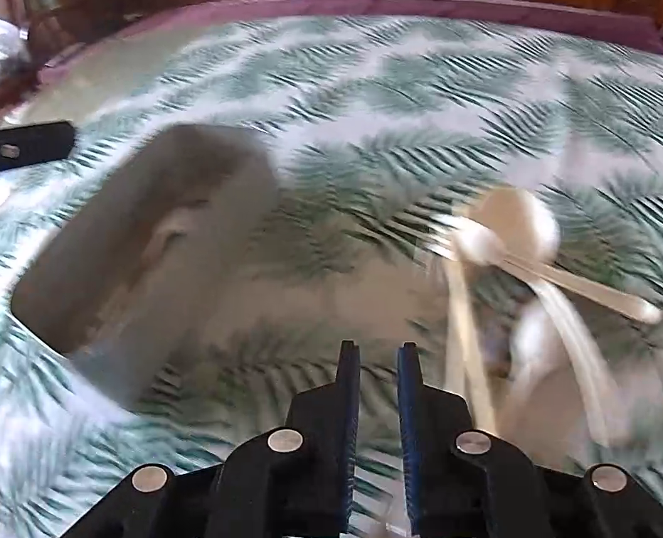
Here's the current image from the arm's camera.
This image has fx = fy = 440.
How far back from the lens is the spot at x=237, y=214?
28.2 cm.

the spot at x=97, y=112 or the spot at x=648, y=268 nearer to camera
The spot at x=648, y=268.

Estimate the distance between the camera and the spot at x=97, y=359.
20.1 cm.

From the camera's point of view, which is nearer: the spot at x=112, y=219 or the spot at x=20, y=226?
The spot at x=112, y=219.

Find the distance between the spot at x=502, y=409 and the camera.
19.8 cm.

